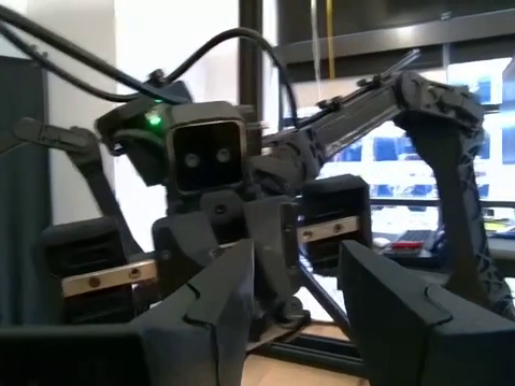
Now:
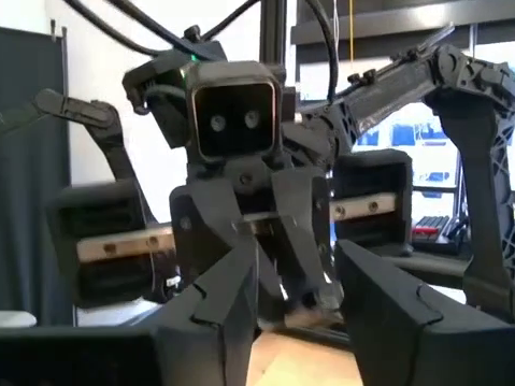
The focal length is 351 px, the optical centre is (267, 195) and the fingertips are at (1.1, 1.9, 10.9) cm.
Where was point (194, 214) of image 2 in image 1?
[173, 245]
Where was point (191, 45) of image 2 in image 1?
[156, 90]
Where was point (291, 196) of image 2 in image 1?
[262, 223]
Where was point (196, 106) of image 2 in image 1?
[172, 145]
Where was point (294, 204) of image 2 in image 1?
[265, 231]
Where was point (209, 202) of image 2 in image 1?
[187, 233]
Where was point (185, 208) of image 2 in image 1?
[165, 239]
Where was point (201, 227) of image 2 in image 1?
[180, 257]
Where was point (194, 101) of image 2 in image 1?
[169, 141]
